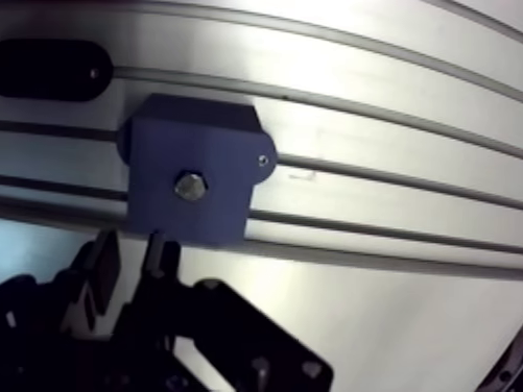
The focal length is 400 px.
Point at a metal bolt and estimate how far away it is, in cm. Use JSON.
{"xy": [191, 186], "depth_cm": 23.1}
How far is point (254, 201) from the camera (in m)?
0.314
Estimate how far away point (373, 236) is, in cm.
32.6
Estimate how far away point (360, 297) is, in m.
0.344
